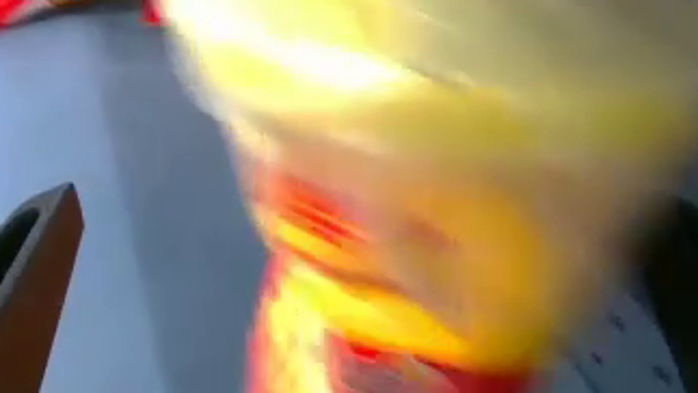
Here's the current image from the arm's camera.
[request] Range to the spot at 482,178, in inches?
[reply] 2.8 in
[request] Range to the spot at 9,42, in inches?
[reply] 17.4 in
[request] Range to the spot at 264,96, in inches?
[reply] 2.9 in
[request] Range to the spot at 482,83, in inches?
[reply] 2.7 in
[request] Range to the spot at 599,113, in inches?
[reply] 2.7 in
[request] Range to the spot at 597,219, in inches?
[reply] 2.9 in
